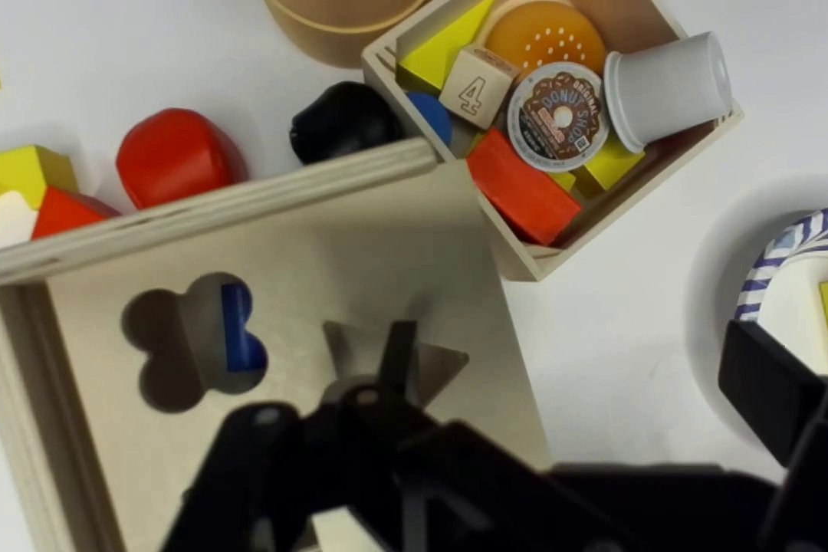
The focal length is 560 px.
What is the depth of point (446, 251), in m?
0.178
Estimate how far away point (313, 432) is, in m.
0.112
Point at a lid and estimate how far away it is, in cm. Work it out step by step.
Position in the image: (558, 119)
Opposite edges: (547, 65), (565, 171)
Size in pixels = sqrt((565 - 547)^2 + (171 - 65)^2) = 108 px
Actual size: about 4.9 cm
Depth = focal length * actual size / size in pixels = 560 * 4.9 / 108 = 25.4 cm
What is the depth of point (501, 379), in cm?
18.1
